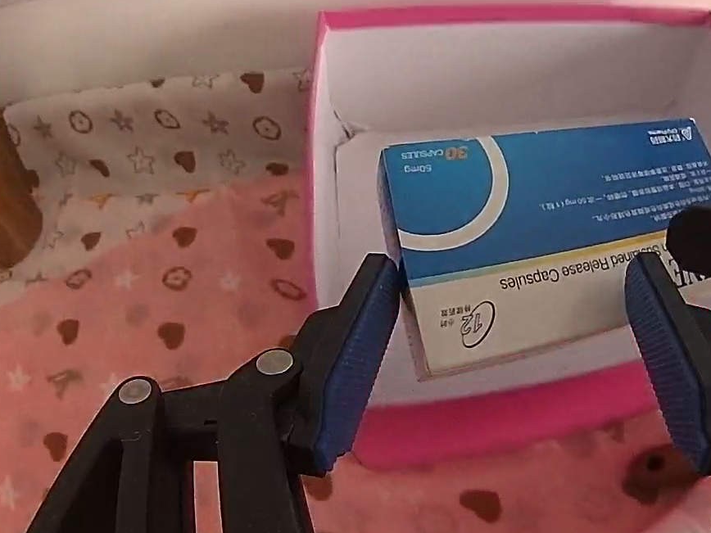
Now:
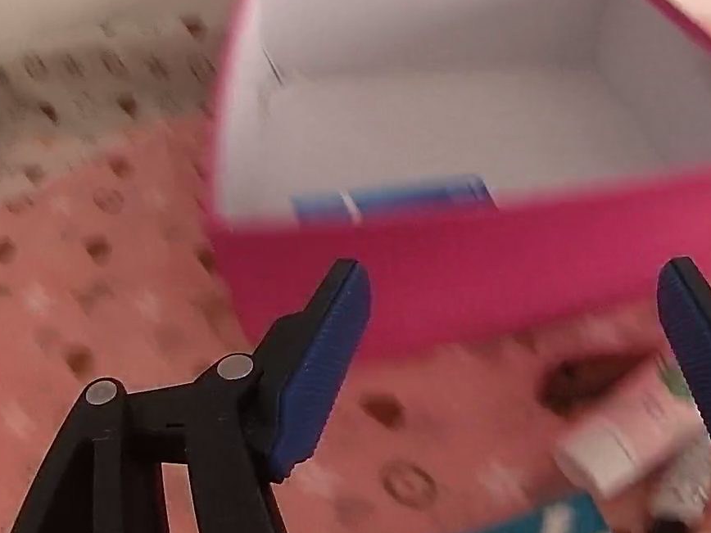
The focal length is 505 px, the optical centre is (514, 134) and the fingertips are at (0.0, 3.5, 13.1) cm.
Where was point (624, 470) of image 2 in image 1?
out of view
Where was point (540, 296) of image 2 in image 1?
[627, 388]
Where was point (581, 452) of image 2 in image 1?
out of view
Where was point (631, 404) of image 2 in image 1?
[708, 497]
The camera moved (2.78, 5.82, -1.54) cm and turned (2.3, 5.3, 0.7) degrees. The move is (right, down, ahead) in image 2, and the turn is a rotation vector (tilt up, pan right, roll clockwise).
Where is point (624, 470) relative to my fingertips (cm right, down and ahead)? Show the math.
In image 1: out of view, so can't triangulate
Depth ~ 16.5 cm
Right of the camera ~ 4.4 cm
Down from the camera ~ 13.4 cm
From the fingertips = (right, down, depth) - fingertips = (4.4, 13.4, 16.5) - (0.0, 3.5, 13.1) = (4.4, 9.9, 3.4) cm
Between the fingers? no
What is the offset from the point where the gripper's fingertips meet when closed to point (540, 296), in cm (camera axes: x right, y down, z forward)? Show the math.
In image 1: (627, 388)
Lens distortion: too large to triangulate
Depth ~ 21.7 cm
Right of the camera ~ 1.1 cm
Down from the camera ~ 7.2 cm
From the fingertips = (right, down, depth) - fingertips = (1.1, 7.2, 21.7) - (0.0, 3.5, 13.1) = (1.1, 3.7, 8.6) cm
Between the fingers? no
